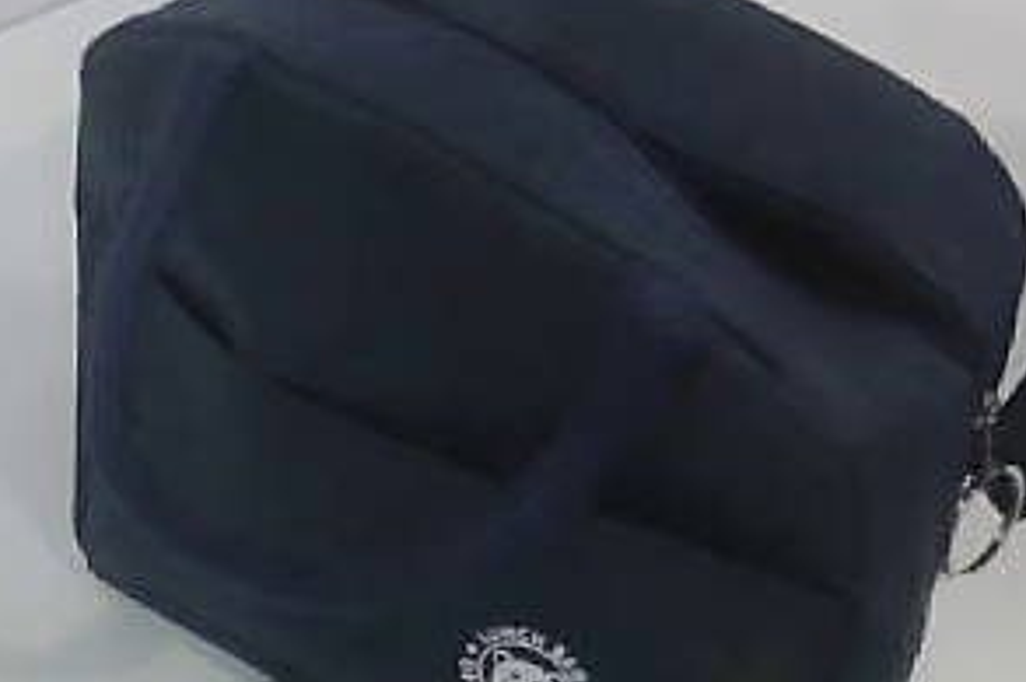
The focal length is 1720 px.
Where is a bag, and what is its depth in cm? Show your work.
Location: (551, 309)
Edge pixels: (80, 141), (935, 568)
Size in the image = √((935 − 80)² + (568 − 141)²) = 956 px
True size ≈ 19.9 cm
Distance = focal length × true size / size in the image = 1720 × 19.9 / 956 = 35.8 cm
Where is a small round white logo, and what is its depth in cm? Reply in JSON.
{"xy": [523, 676], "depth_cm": 38.9}
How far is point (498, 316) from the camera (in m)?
0.333
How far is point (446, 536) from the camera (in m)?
0.369
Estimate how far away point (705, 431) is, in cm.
32.4
